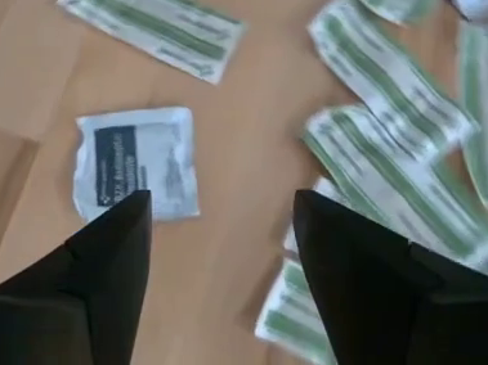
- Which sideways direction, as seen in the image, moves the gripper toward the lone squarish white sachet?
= left
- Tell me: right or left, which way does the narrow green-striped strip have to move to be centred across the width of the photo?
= right
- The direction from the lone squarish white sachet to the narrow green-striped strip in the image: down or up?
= up
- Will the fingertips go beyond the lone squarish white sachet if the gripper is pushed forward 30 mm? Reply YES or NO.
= NO.
